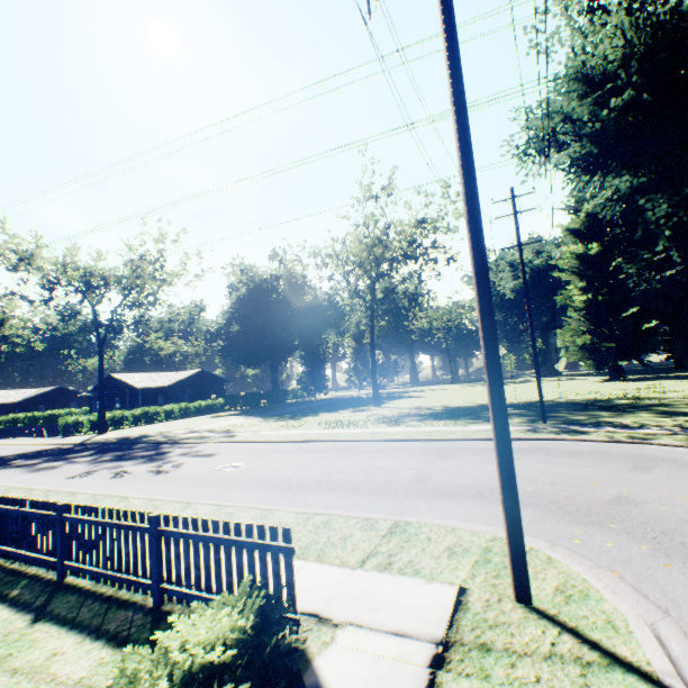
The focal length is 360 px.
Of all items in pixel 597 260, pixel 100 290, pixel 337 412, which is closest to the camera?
pixel 337 412

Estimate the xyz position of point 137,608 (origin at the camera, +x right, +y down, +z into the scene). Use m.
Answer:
(-3.00, 3.85, 5.17)

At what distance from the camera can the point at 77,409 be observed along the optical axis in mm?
64695

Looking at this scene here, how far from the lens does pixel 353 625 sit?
4254mm

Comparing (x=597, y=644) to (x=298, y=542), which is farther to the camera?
(x=298, y=542)

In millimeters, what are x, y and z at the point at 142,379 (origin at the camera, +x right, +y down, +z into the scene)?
(-27990, 4974, 49689)

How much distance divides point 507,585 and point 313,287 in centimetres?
5794

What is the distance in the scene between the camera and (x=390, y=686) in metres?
3.37

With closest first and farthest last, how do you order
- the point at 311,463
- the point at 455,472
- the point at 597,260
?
the point at 455,472, the point at 311,463, the point at 597,260

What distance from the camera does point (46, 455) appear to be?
73.5 ft

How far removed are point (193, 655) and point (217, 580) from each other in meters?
1.80

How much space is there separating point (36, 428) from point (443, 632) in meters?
46.2

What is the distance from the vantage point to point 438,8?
5225 millimetres

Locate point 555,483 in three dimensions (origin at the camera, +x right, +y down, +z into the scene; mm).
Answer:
(5158, 3422, 8749)

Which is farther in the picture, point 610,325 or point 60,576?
point 610,325

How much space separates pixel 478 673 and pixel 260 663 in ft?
6.97

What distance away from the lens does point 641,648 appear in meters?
3.55

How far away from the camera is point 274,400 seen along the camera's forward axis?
61635 millimetres

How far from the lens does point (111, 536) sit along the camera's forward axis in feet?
19.0

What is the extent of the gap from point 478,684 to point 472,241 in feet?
15.8

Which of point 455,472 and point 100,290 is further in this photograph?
point 100,290

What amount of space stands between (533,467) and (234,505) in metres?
8.35

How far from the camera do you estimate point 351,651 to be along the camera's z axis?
12.7 feet
